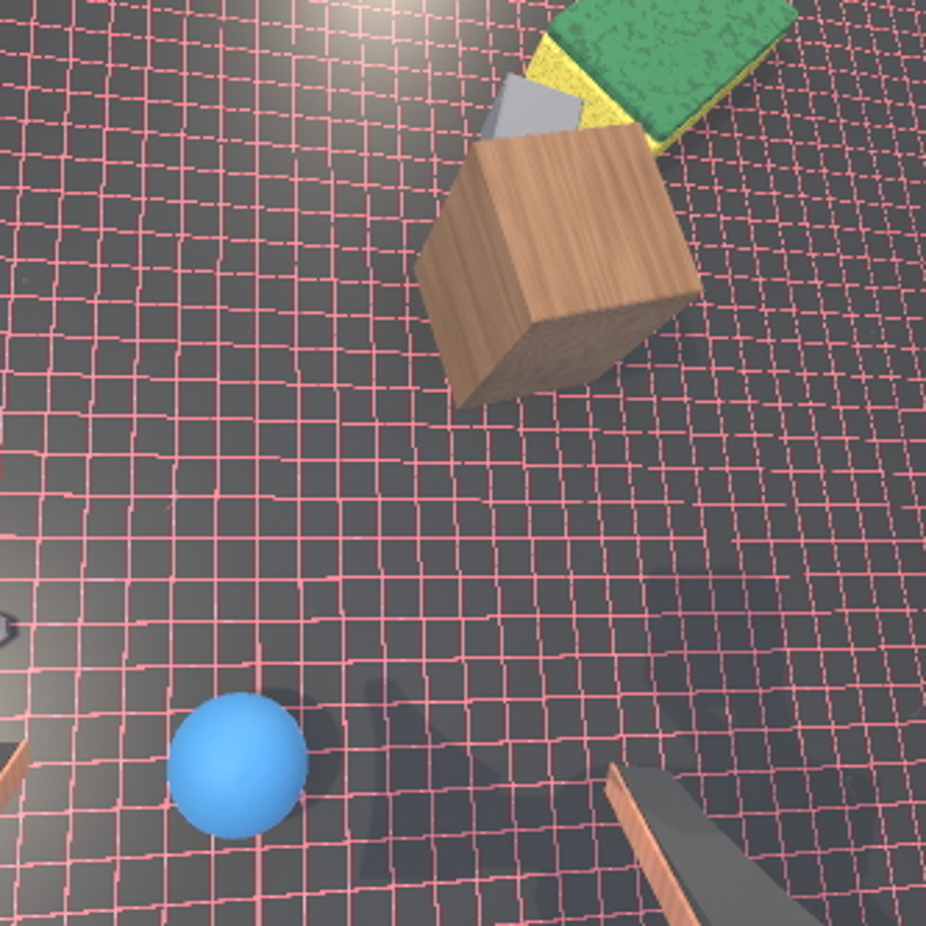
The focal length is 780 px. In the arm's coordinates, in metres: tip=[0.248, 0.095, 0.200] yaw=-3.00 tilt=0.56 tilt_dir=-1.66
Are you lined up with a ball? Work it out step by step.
Ball: at (237, 766)
Spot straight below the gripper: (266, 727)
Offset right in the image ≈ -0.007 m
Offset up in the image ≈ -0.010 m
Image right, in the arm's axes = (cos(yaw), sin(yaw)) = (cos(-3.00), sin(-3.00)) = (-0.990, -0.141)
Image up, in the arm's axes = (-sin(yaw), cos(yaw)) = (0.141, -0.990)
Move = offset right · image right + offset up · image up = -0.007 · (-0.990, -0.141) + (-0.010) · (0.141, -0.990) = (0.006, 0.011) m
Goal = tip + move = (0.248, 0.095) + (0.006, 0.011) = (0.254, 0.106) m
Distance to move = √(0.006² + 0.011²) = 0.013 m
Lined up (within 0.02 m)? 0.013 < 0.02, so yes
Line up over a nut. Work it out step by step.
Nut: at (4, 629)
Spot straight below the gripper: (266, 727)
Offset right in the image ≈ -0.078 m
Offset up in the image ≈ 0.024 m
Image right, in the arm's axes = (cos(yaw), sin(yaw)) = (cos(-3.00), sin(-3.00)) = (-0.990, -0.141)
Image up, in the arm's axes = (-sin(yaw), cos(yaw)) = (0.141, -0.990)
Move = offset right · image right + offset up · image up = -0.078 · (-0.990, -0.141) + 0.024 · (0.141, -0.990) = (0.081, -0.013) m
Goal = tip + move = (0.248, 0.095) + (0.081, -0.013) = (0.329, 0.082) m
Distance to move = √(0.081² + (-0.013)²) = 0.082 m
Lined up already (within 0.02 m)? 0.082 ≥ 0.02, so no
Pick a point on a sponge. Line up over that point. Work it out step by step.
Sponge: at (660, 45)
Spot straight below the gripper: (266, 727)
Offset right in the image ≈ 0.137 m
Offset up in the image ≈ 0.261 m
Image right, in the arm's axes = (cos(yaw), sin(yaw)) = (cos(-3.00), sin(-3.00)) = (-0.990, -0.141)
Image up, in the arm's axes = (-sin(yaw), cos(yaw)) = (0.141, -0.990)
Move = offset right · image right + offset up · image up = 0.137 · (-0.990, -0.141) + 0.261 · (0.141, -0.990) = (-0.099, -0.278) m
Goal = tip + move = (0.248, 0.095) + (-0.099, -0.278) = (0.149, -0.183) m
Distance to move = √((-0.099)² + (-0.278)²) = 0.295 m
Lined up already (within 0.02 m)? 0.295 ≥ 0.02, so no
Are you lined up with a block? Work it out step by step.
Block: at (551, 262)
Spot straight below the gripper: (266, 727)
Offset right in the image ≈ 0.069 m
Offset up in the image ≈ 0.131 m
Image right, in the arm's axes = (cos(yaw), sin(yaw)) = (cos(-3.00), sin(-3.00)) = (-0.990, -0.141)
Image up, in the arm's axes = (-sin(yaw), cos(yaw)) = (0.141, -0.990)
Move = offset right · image right + offset up · image up = 0.069 · (-0.990, -0.141) + 0.131 · (0.141, -0.990) = (-0.050, -0.139) m
Goal = tip + move = (0.248, 0.095) + (-0.050, -0.139) = (0.198, -0.044) m
Distance to move = √((-0.050)² + (-0.139)²) = 0.148 m
Lined up (within 0.02 m)? 0.148 ≥ 0.02, so no
